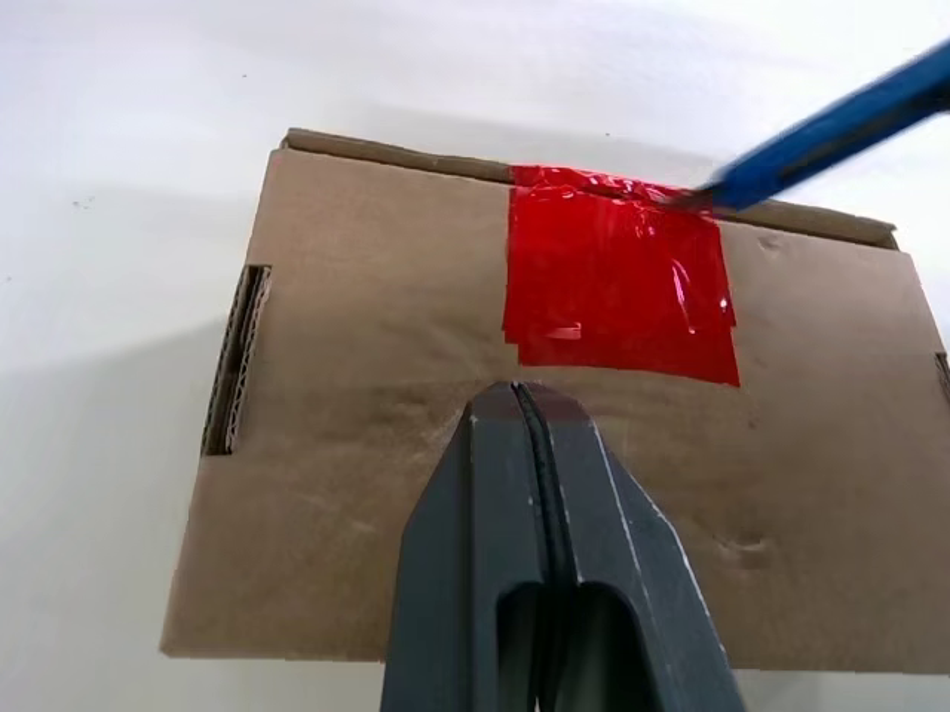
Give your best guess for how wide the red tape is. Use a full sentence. The physical width of the red tape comes out to 4.8 centimeters.
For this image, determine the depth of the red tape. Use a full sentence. The range from the camera to the red tape is 12.2 centimeters.
